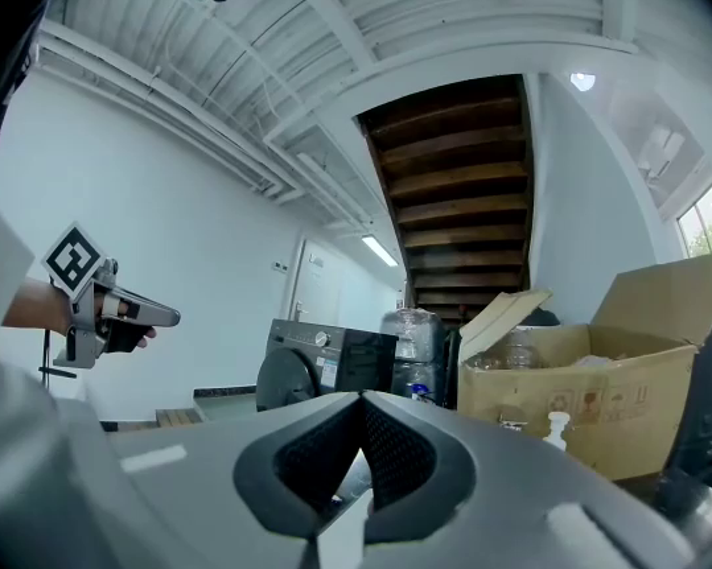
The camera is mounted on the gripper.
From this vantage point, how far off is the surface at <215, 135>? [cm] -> 130 centimetres
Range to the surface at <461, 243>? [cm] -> 173 centimetres
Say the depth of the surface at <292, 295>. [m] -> 2.47 metres
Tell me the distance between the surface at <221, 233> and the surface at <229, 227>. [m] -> 0.10 metres
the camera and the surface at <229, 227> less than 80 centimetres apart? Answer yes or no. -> No
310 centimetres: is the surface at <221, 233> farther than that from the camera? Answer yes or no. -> No
